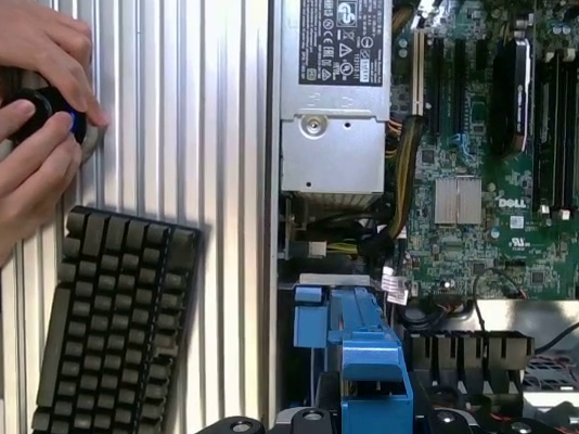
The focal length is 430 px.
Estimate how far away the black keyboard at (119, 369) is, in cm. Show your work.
Real span ≈ 12.2 cm
Endpoints: (43, 356), (171, 378)
Span in the image = √((171 - 43)² + (378 - 356)²) = 130 px
Distance = focal length · real span / span in the image = 430 · 12.2 / 130 = 40.4 cm
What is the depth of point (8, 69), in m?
0.411
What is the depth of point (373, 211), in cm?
33.2
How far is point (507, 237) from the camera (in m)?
0.413
